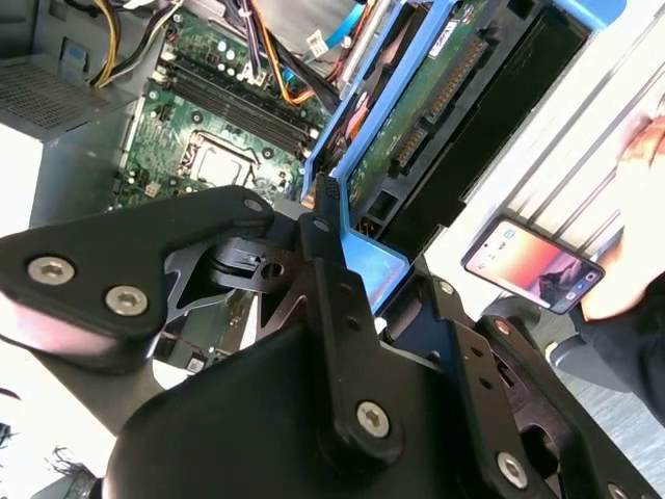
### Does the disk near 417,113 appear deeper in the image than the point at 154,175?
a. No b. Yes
a

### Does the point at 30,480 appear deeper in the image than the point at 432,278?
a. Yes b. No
a

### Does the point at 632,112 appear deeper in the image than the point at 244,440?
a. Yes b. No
a

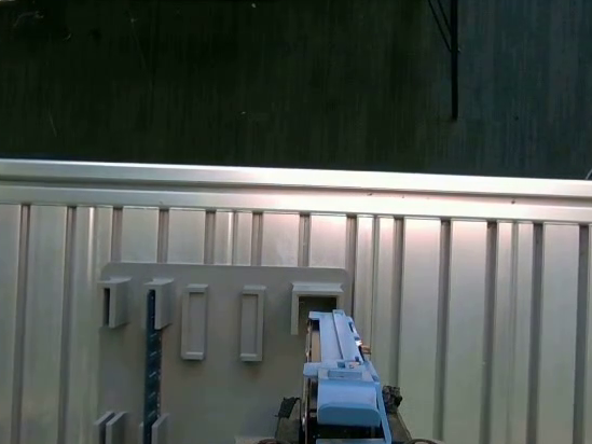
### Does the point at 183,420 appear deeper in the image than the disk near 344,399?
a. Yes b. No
a

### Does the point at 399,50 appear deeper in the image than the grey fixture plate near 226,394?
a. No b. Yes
b

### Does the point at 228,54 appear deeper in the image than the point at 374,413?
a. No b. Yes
b

